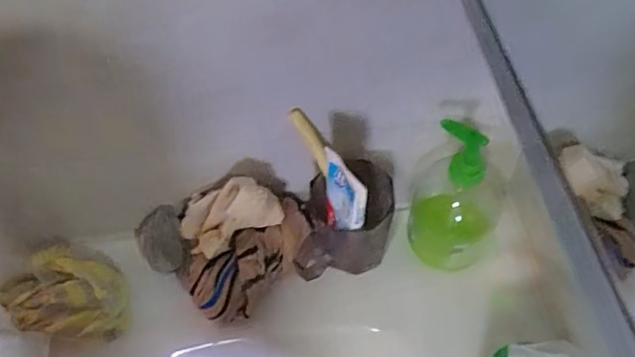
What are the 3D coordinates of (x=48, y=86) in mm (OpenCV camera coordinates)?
(-203, -69, 412)

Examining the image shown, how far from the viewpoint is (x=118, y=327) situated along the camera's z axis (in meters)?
0.51

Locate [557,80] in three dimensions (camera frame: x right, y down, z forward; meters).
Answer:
(0.200, -0.082, 0.455)

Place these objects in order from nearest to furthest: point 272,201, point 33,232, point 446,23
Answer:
1. point 446,23
2. point 272,201
3. point 33,232

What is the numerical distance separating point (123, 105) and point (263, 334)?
10.10 inches

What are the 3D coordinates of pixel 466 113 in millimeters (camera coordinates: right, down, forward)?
(131, -57, 479)

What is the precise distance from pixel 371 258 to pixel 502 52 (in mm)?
227

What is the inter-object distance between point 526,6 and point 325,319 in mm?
336

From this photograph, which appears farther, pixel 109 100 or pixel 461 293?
pixel 461 293

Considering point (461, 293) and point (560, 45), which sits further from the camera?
point (461, 293)

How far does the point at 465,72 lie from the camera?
0.45 m

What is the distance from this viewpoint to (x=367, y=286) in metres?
0.55

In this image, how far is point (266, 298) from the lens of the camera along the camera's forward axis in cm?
54.2

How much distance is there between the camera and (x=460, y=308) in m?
0.54

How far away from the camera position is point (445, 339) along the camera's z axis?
0.54 meters

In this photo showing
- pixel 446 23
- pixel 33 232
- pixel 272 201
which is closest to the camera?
pixel 446 23

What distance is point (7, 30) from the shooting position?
382mm

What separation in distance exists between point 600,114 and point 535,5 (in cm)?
13.6

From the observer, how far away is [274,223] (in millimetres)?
521

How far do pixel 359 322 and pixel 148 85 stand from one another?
30.2 cm

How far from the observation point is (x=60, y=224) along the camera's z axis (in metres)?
0.55

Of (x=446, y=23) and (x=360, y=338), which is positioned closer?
(x=446, y=23)

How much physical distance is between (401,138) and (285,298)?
0.645 ft
